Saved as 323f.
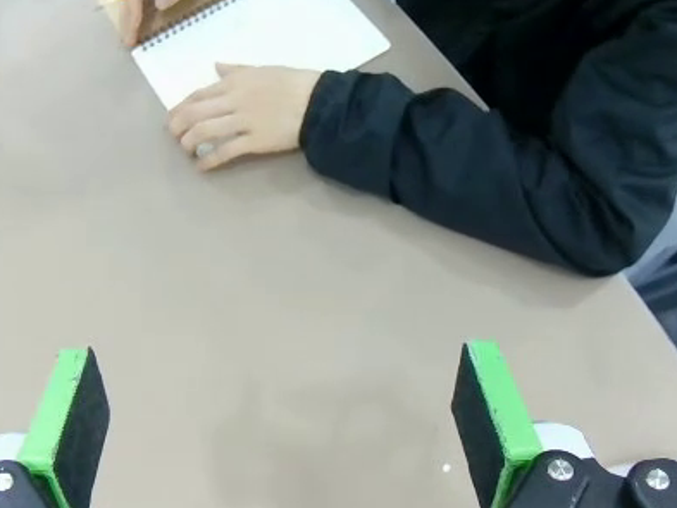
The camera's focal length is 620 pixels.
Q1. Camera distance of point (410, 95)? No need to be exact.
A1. approx. 48 cm

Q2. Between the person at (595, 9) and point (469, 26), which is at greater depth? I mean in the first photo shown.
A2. point (469, 26)

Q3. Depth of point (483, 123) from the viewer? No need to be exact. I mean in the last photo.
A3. approx. 47 cm

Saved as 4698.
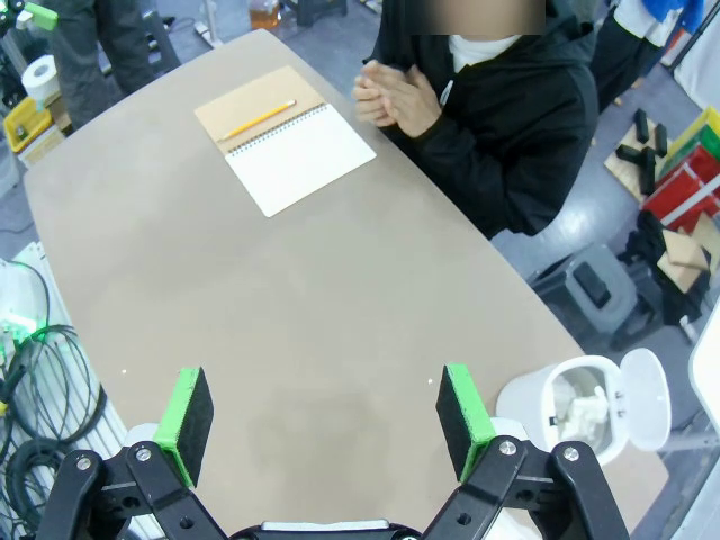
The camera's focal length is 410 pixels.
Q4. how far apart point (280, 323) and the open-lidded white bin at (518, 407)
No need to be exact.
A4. approx. 33 cm

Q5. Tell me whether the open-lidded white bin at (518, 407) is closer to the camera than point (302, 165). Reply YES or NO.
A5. YES

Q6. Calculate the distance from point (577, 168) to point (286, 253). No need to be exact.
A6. approx. 45 cm

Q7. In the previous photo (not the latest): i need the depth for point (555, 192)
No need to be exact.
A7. approx. 45 cm

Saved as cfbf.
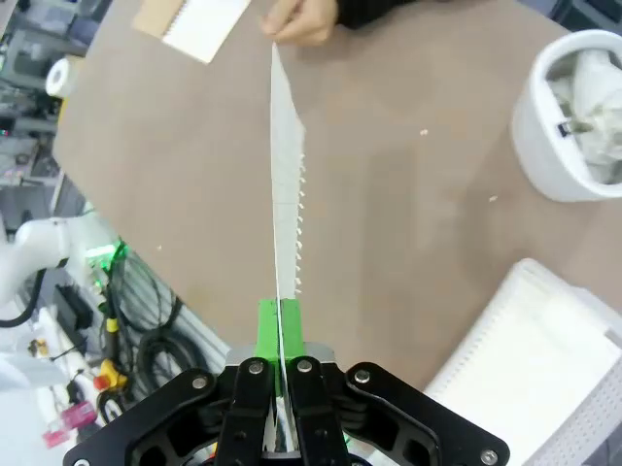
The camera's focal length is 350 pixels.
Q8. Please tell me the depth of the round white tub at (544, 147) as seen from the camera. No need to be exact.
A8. approx. 23 cm

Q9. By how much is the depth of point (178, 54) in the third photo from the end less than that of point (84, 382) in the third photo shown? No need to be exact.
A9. 27 cm

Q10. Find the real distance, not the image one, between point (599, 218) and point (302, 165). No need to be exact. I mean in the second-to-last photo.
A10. approx. 169 cm

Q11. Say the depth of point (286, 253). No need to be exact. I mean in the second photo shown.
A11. approx. 58 cm

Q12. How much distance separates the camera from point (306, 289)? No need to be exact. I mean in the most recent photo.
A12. approx. 44 cm

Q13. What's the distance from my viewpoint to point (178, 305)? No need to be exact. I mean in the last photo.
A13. approx. 72 cm

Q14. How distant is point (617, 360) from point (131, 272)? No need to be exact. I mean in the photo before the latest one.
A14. approx. 176 cm

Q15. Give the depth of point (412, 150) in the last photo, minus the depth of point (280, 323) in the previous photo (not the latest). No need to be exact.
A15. -17 cm

